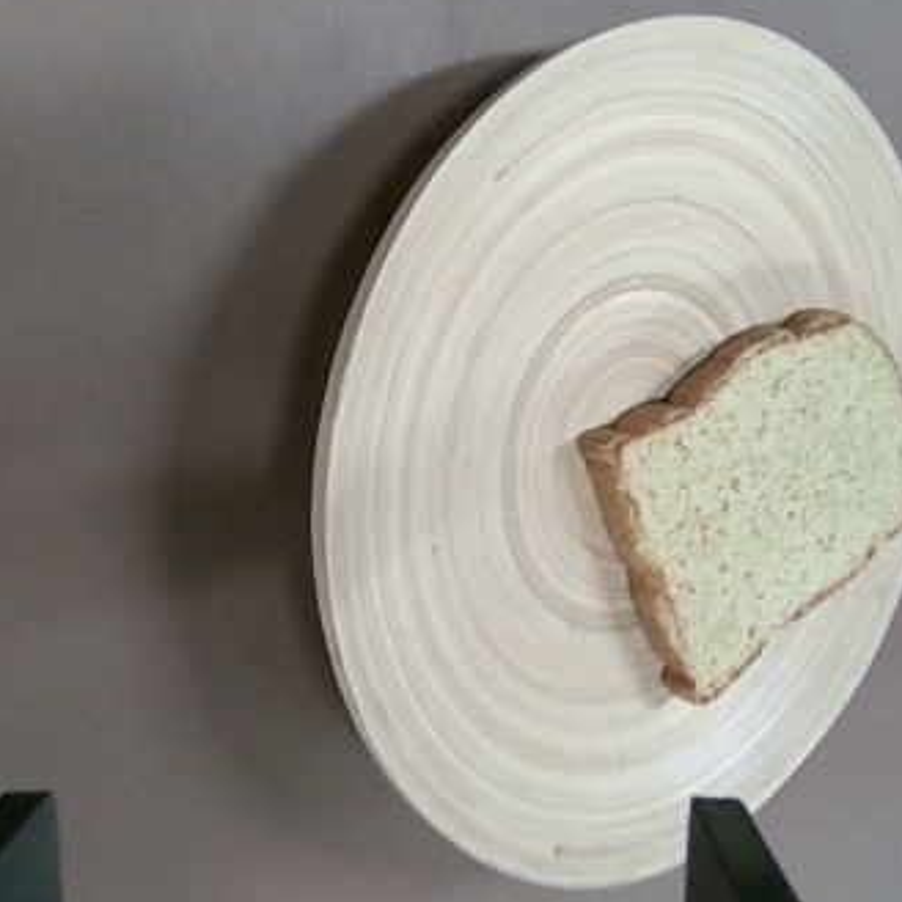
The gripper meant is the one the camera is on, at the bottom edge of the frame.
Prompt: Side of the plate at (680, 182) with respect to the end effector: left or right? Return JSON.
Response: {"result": "right"}

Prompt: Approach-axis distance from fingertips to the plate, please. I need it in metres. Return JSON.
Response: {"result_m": 0.224}

